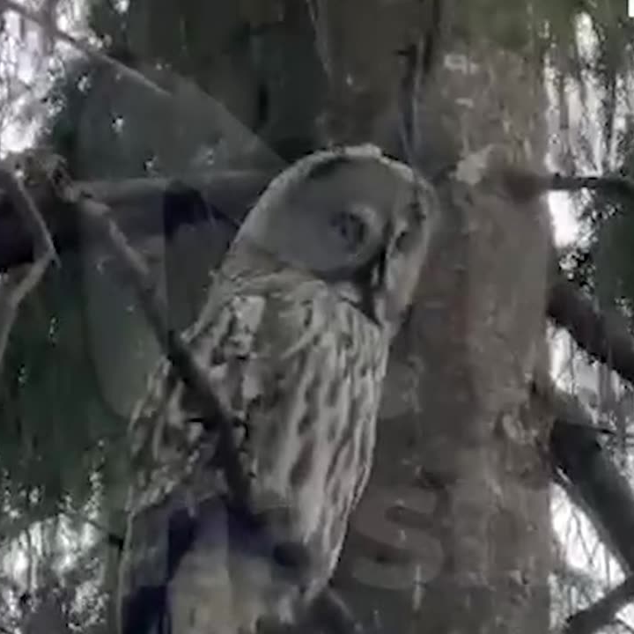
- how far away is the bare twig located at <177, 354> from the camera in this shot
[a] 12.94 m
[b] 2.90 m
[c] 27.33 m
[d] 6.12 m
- [b] 2.90 m
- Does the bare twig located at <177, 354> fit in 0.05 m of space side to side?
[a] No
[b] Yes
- [b] Yes
